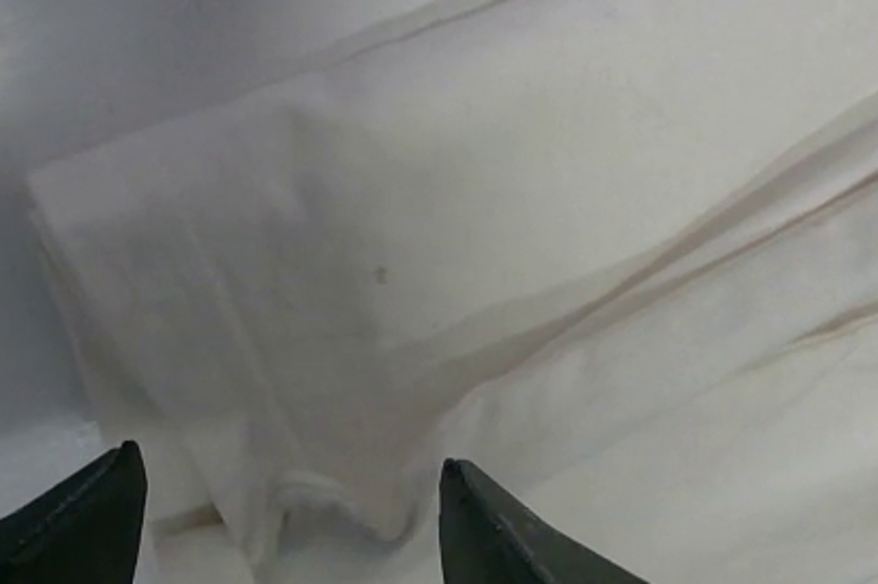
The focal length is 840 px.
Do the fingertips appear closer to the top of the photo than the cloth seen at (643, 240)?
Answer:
No
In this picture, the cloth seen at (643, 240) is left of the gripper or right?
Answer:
Right
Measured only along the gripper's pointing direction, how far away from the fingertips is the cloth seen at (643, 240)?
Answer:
2.4 inches
